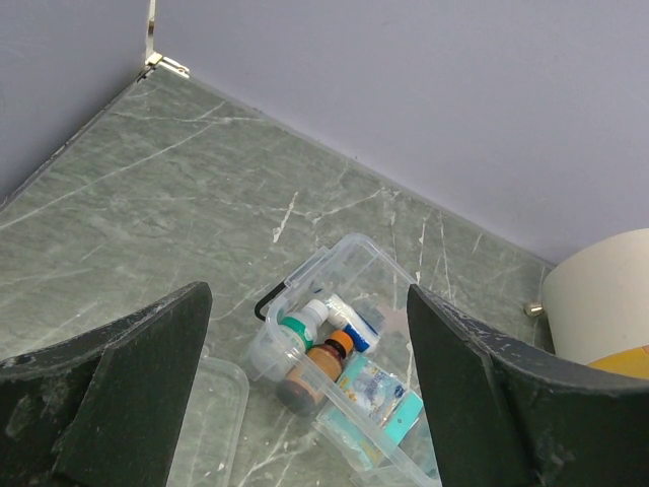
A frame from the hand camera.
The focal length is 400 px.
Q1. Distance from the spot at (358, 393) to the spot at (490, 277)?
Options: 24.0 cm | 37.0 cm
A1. 37.0 cm

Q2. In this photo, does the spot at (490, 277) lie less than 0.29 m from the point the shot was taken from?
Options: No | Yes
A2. No

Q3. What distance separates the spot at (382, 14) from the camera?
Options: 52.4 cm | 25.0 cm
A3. 52.4 cm

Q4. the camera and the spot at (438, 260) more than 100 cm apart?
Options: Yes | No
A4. No

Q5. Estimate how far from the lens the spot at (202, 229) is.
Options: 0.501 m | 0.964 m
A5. 0.501 m

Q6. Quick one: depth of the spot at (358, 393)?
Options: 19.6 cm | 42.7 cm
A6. 42.7 cm

